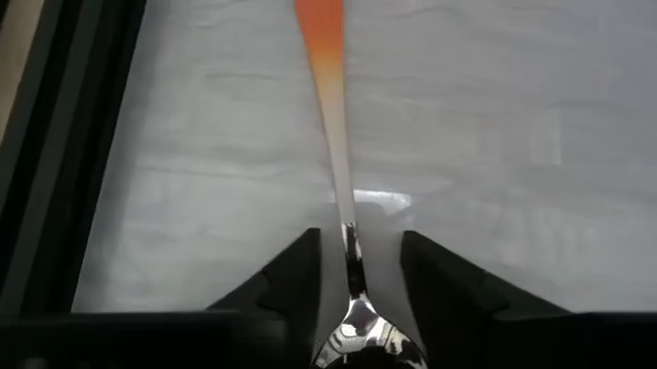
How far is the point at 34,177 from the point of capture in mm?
112

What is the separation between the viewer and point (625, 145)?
0.361 feet

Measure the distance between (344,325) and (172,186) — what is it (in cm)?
7.5

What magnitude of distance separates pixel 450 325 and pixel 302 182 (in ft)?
0.208

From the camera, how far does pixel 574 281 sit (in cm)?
10.6

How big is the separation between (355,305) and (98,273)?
89 millimetres

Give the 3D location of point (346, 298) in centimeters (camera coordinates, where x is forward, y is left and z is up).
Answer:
(11.0, -0.5, -3.7)

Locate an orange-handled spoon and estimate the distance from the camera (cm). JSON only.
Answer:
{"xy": [326, 82], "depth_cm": 11.7}

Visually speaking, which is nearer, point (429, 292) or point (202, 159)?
point (429, 292)

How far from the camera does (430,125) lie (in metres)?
0.114

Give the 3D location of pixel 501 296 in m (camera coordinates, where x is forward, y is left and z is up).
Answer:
(0.063, -0.032, -0.021)

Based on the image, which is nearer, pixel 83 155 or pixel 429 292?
pixel 429 292

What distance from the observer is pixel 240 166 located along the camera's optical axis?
0.379 feet

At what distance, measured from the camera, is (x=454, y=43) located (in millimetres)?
117

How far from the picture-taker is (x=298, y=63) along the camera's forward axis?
11.9 cm

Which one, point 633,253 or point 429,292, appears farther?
point 633,253

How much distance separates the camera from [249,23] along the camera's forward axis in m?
0.121

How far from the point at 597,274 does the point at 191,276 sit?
133mm
